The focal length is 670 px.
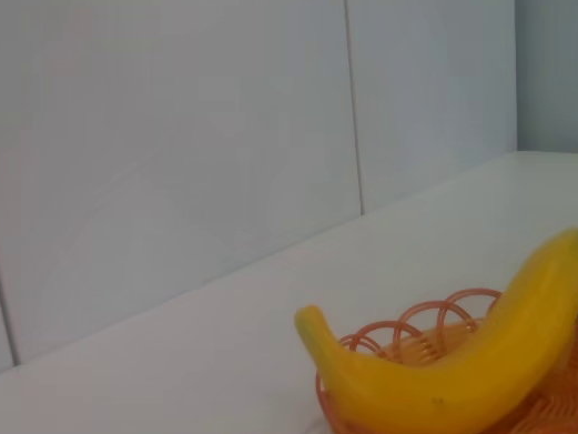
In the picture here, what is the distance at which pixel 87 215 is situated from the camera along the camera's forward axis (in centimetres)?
52.5

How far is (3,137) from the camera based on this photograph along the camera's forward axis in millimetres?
473

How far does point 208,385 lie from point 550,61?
723 millimetres

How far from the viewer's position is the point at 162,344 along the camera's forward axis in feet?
1.666

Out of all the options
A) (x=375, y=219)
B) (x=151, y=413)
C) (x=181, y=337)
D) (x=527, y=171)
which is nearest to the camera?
(x=151, y=413)

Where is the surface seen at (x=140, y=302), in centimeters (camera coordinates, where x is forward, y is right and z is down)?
(57.0, -12.4, 7.2)

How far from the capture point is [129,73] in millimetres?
531

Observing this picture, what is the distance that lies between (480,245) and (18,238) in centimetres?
39.9

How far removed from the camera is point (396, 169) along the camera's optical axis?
31.49 inches

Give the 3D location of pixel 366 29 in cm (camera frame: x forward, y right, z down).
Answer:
(72.1, 8.3, -20.1)

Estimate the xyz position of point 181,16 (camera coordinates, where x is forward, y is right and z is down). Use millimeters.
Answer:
(555, -88, -165)

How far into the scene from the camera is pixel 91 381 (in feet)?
1.528

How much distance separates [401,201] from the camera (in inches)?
31.82

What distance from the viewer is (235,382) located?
438 millimetres

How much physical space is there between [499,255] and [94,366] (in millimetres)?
351

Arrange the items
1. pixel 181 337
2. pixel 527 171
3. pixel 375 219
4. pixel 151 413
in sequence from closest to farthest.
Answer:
pixel 151 413 < pixel 181 337 < pixel 375 219 < pixel 527 171

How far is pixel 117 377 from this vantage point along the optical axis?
465 mm

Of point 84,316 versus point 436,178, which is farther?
point 436,178

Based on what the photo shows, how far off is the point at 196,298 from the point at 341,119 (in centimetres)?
25.5

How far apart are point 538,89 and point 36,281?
2.433 ft

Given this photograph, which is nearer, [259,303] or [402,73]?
[259,303]

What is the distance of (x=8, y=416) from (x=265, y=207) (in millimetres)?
302

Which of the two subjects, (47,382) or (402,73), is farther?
(402,73)
